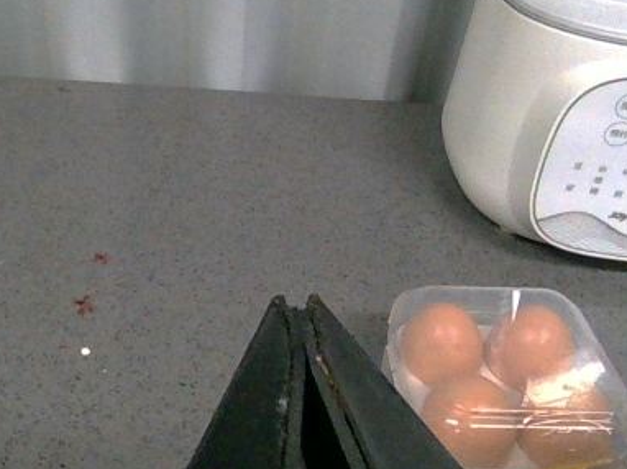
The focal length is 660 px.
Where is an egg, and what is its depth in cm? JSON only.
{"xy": [442, 343], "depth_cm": 32.4}
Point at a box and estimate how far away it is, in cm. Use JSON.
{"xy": [521, 394], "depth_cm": 30.4}
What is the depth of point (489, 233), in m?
0.494
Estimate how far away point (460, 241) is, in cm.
48.4
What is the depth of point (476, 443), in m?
0.287
